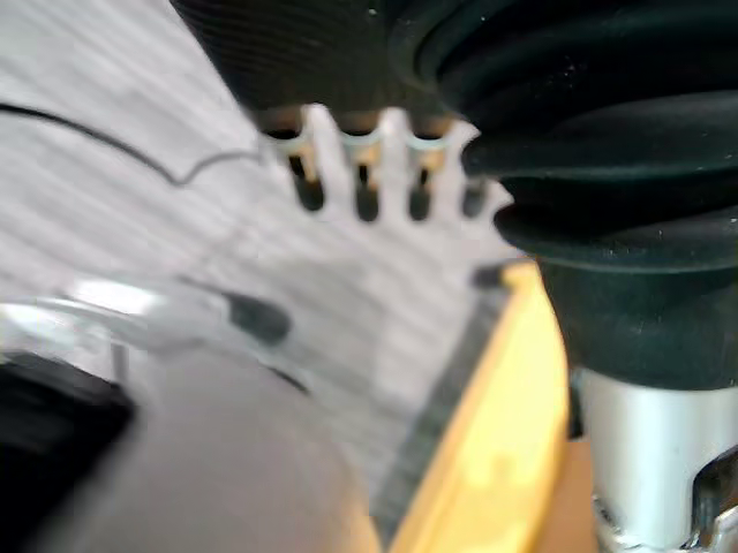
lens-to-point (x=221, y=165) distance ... 54.3 centimeters.
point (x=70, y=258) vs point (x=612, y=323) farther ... Point (x=70, y=258).
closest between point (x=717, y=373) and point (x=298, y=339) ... Point (x=717, y=373).
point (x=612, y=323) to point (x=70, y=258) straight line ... 61.3 centimeters.
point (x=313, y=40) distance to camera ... 7.0 centimeters.
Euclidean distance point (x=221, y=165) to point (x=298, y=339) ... 30.0 centimeters.
